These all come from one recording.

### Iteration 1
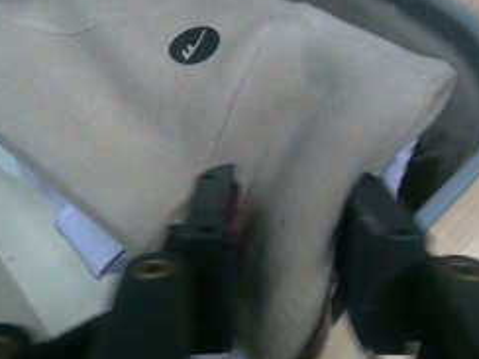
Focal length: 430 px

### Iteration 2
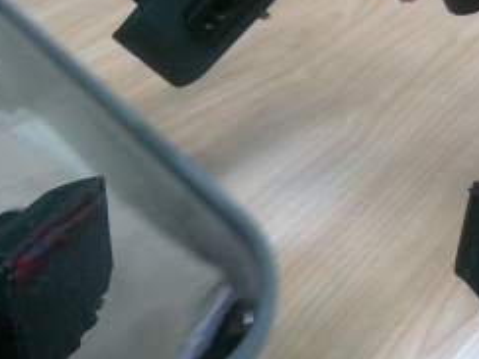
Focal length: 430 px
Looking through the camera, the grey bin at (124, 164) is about 21.0 centimeters away.
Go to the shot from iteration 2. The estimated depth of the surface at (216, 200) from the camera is 15.9 centimeters.
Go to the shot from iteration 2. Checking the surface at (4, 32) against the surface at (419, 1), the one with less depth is the surface at (4, 32).
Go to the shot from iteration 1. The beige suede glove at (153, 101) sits 11.6 centimeters from the camera.
